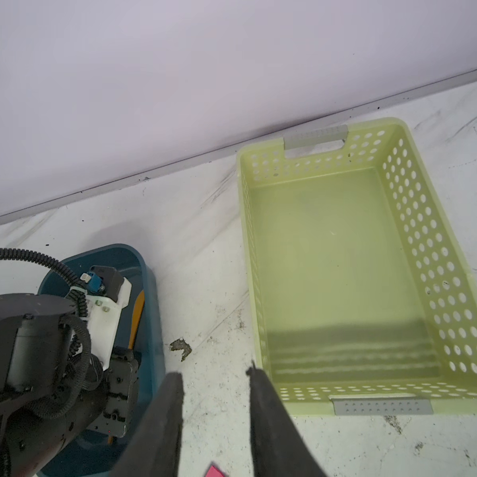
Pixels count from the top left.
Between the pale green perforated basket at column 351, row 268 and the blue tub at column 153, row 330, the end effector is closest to the blue tub.
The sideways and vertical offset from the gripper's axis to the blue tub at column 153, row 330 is 6.9 cm left and 16.2 cm down.
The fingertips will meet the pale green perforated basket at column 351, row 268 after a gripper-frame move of 18.7 cm right, 11.5 cm down and 23.3 cm forward.
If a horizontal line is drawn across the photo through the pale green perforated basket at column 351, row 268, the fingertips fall below it.
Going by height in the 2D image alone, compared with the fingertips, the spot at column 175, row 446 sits lower.
